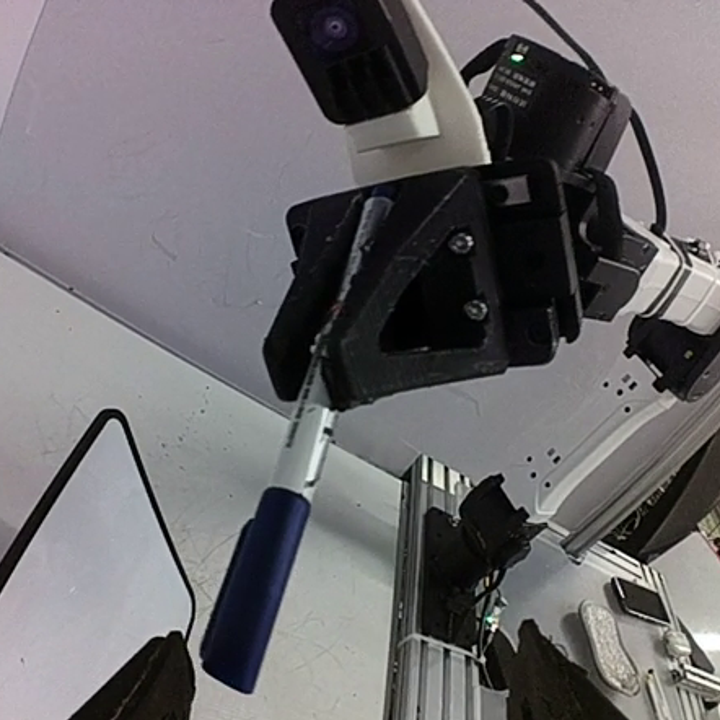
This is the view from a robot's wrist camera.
Query: You're looking through the wrist camera. How would you move to aim straight at the marker seen at (295, 473)? (Unit: inches) Leave out the unit. Use signs: + is left and up.
Result: [0.5, 0.8]
Query: Ignoring left-right and up-down, how far ahead of the fingers along the gripper's axis is the marker seen at (295, 473)? (Unit: inches) Leave out the unit.
Result: 1.3
